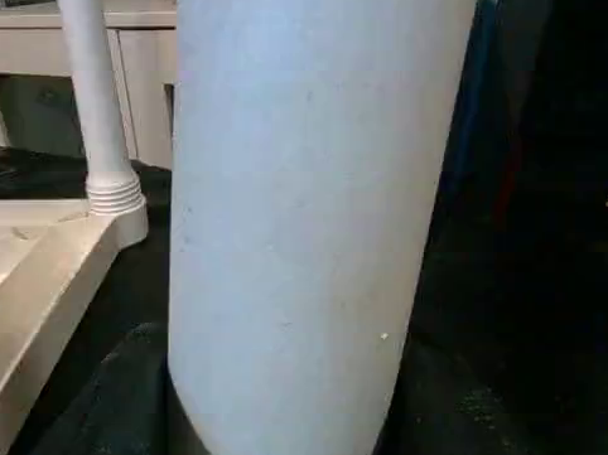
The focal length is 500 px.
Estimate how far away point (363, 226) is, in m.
0.069
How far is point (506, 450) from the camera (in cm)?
6.7
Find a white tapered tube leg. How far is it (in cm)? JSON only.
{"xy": [317, 96], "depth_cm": 6.2}
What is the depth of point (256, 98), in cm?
6.4
